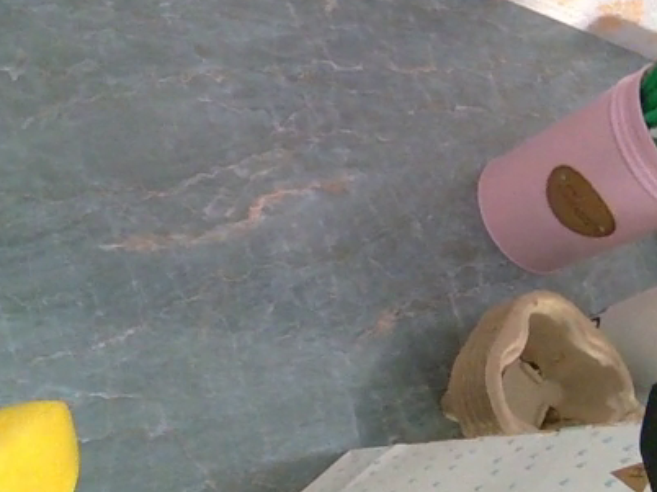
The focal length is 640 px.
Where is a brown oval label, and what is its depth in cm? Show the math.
Pixel: (581, 201)
Opposite edges: (549, 177), (607, 234)
Size in the image = √((607 - 549)² + (234 - 177)²) = 81 px
Physical size ≈ 5.5 cm
Depth = focal length · physical size / size in the image = 640 · 5.5 / 81 = 43.5 cm
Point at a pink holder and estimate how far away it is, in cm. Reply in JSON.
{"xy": [616, 151], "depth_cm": 40.5}
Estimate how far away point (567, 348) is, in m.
0.409
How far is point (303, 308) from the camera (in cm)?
40.1
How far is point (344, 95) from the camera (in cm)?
49.0
